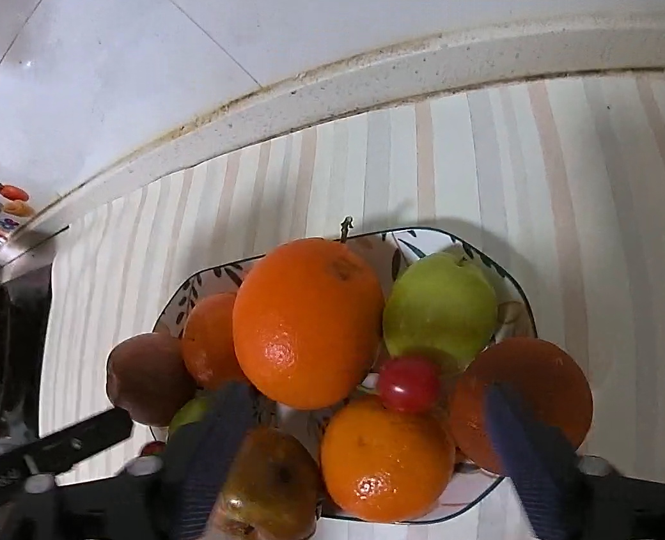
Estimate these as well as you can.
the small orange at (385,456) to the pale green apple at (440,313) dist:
2.5 in.
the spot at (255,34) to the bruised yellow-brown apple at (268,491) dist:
10.8 in.
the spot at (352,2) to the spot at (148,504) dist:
10.4 in.
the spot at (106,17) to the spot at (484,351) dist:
12.2 in.
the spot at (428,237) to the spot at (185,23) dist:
8.6 in.
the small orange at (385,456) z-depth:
5.9 in.
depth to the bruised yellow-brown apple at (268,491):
5.9 in.
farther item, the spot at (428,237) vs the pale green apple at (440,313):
The spot at (428,237).
